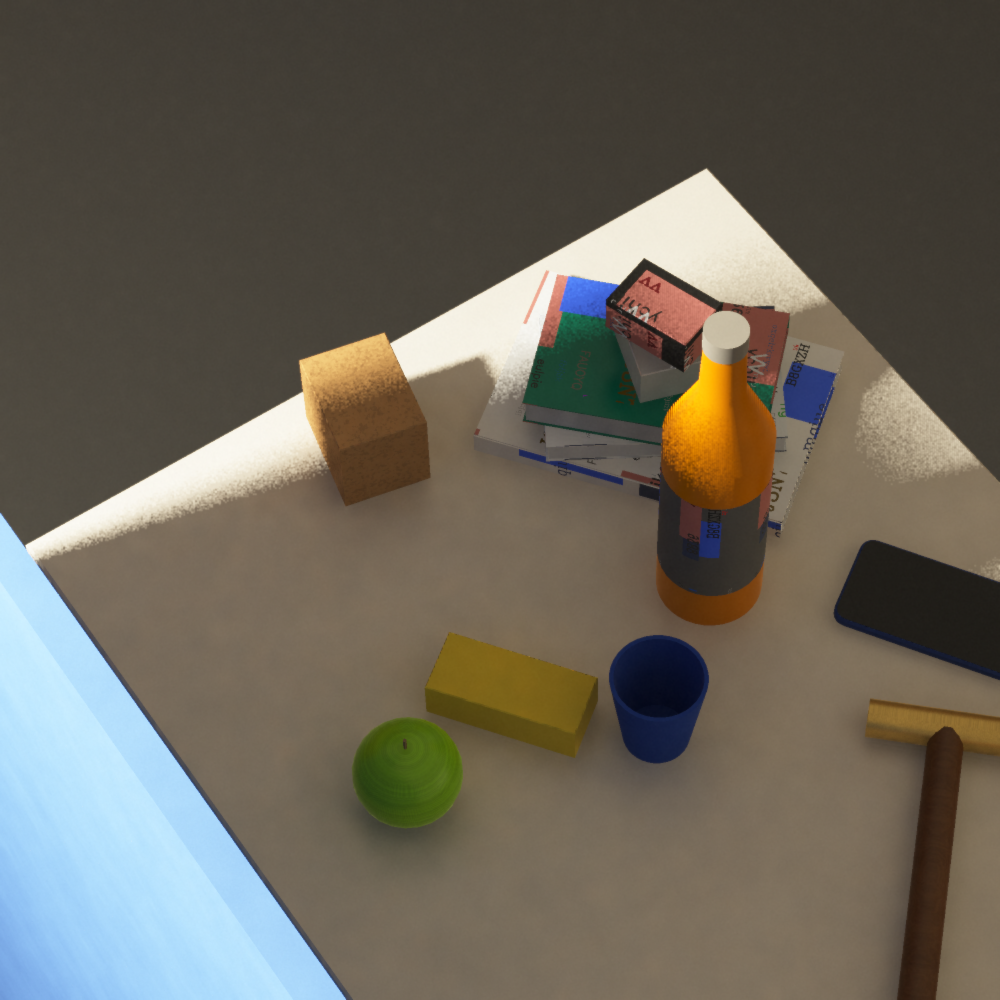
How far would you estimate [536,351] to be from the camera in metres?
2.29

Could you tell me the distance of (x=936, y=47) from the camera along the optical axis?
3.41 m

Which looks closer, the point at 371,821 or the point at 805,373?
the point at 371,821

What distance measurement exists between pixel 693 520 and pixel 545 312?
30.0 centimetres

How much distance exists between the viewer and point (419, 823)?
2116 millimetres

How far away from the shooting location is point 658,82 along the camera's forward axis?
3.39m

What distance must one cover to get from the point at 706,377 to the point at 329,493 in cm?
38.1

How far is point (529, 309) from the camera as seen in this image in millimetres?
2365

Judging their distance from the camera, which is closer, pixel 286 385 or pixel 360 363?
pixel 360 363

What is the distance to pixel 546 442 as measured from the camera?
227.6cm

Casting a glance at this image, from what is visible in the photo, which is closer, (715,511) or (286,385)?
(715,511)

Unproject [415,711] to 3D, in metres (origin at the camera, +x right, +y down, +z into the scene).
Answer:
(-0.059, 0.148, 2.198)

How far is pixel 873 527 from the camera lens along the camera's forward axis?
2.27m

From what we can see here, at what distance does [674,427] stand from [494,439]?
24.9 centimetres

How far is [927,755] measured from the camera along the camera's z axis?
2.15 m

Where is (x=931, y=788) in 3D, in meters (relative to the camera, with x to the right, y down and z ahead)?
(0.292, 0.195, 2.131)

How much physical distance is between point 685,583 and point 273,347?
42.91 inches
